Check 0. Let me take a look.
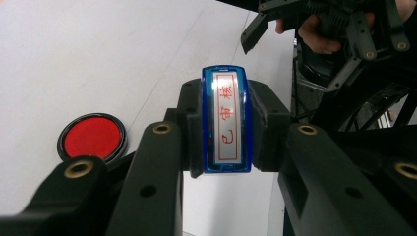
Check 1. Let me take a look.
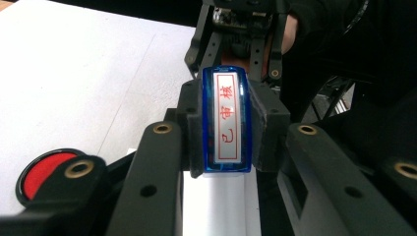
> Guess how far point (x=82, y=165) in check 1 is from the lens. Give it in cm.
6.2 centimeters
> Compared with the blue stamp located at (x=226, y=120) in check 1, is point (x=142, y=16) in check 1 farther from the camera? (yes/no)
yes
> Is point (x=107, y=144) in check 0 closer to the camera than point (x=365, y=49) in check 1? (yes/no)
yes
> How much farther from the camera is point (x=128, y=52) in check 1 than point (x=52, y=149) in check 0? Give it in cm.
17.1 centimeters
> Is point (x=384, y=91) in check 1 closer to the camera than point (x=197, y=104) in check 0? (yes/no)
no
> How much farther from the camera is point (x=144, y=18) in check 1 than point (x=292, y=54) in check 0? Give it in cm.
11.6 centimeters
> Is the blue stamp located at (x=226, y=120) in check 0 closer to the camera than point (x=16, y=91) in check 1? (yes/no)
yes
